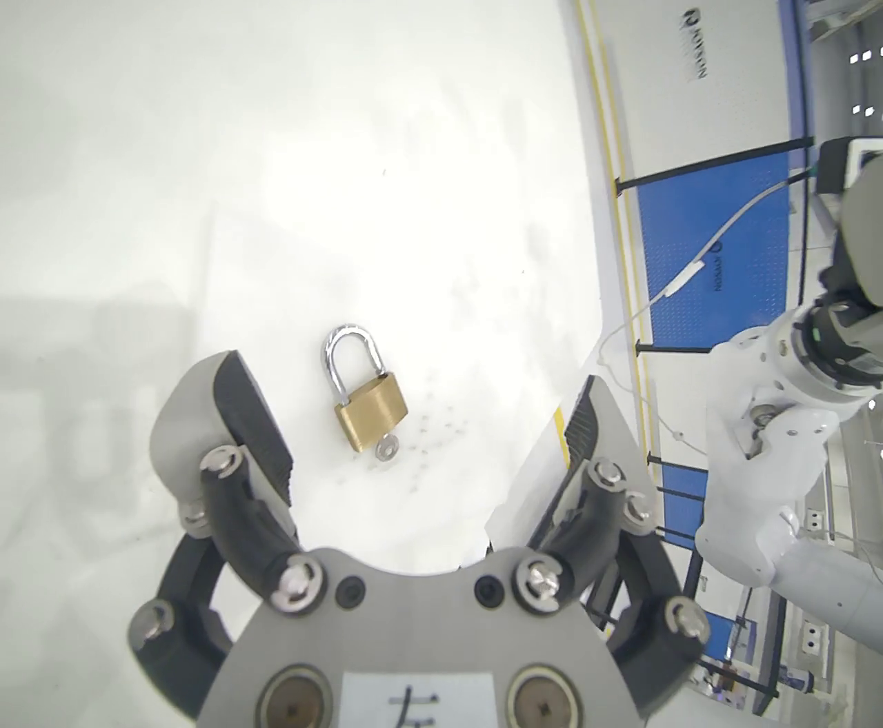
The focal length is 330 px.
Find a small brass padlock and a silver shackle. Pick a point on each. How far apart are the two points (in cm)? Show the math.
Small brass padlock: pixel (369, 413), depth ≈ 20.7 cm
Silver shackle: pixel (350, 329), depth ≈ 20.4 cm
Gap in the image plane ≈ 5.3 cm
Depth gap = 20.7 − 20.4 = 0.3 cm
Total distance = √(gap in the image plane² + depth gap²) = √(5.3² + 0.3²) = 5.3 cm
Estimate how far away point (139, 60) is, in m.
0.120
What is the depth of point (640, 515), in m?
0.079
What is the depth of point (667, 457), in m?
3.381
